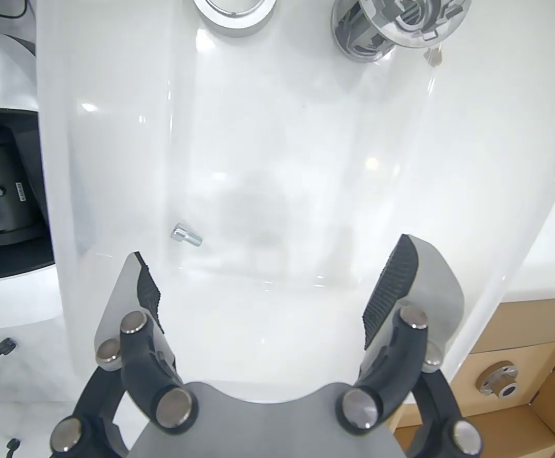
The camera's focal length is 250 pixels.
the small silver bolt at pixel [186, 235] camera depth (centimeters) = 19.0
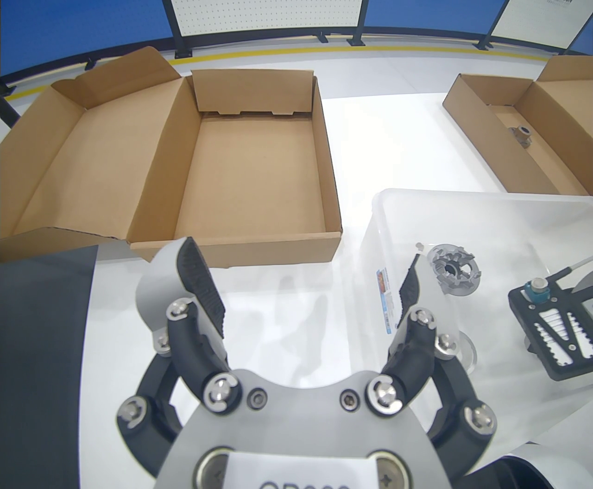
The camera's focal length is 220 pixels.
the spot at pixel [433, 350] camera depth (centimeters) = 7.3
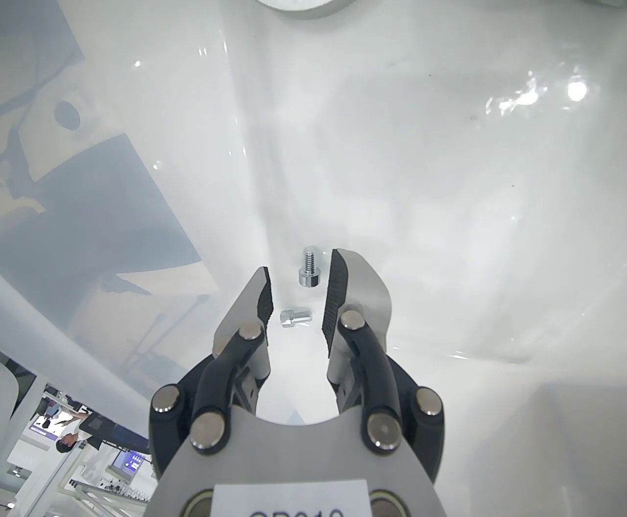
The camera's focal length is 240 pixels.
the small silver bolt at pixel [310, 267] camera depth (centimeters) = 14.4
